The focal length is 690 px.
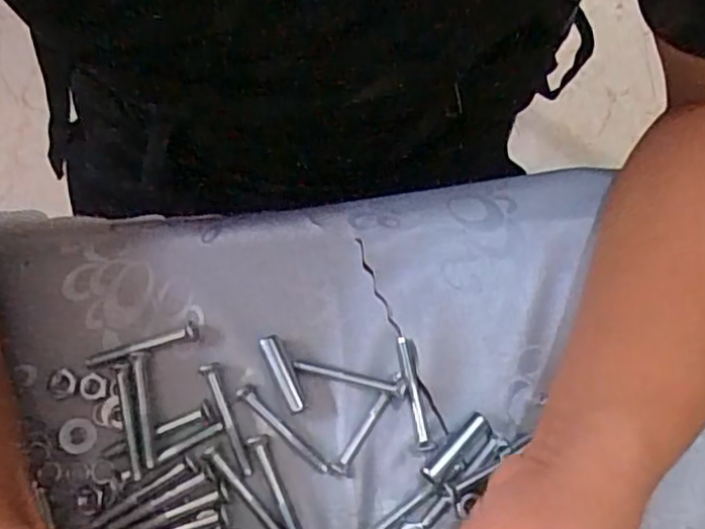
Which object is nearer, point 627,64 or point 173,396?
point 173,396

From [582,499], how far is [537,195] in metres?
0.18

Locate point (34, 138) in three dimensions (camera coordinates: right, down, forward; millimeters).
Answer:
(-565, -224, 1227)

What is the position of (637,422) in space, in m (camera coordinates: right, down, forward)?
(0.104, 0.058, 0.252)

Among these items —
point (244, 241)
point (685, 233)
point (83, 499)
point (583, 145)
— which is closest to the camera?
point (685, 233)

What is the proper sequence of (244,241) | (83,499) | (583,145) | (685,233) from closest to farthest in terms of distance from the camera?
1. (685,233)
2. (83,499)
3. (244,241)
4. (583,145)

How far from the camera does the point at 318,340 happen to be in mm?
345

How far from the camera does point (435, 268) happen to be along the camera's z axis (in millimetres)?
357

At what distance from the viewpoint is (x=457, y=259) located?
0.36 meters

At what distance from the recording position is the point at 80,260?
358 mm

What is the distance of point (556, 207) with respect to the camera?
36.7 cm

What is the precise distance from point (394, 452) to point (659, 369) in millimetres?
129

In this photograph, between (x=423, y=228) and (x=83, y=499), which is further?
(x=423, y=228)

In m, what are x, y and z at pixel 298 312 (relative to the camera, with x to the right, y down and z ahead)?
(-0.027, 0.024, 0.350)

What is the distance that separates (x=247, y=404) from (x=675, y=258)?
8.02 inches

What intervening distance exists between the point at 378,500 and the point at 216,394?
0.09 m

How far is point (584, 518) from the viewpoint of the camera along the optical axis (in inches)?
9.22

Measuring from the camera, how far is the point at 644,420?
0.831 ft

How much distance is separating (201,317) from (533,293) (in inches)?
6.67

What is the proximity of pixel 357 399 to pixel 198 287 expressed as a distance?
9.9cm

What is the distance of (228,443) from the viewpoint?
33.0cm

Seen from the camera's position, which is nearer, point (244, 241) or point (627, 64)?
point (244, 241)

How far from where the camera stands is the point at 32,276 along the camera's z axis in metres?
0.36
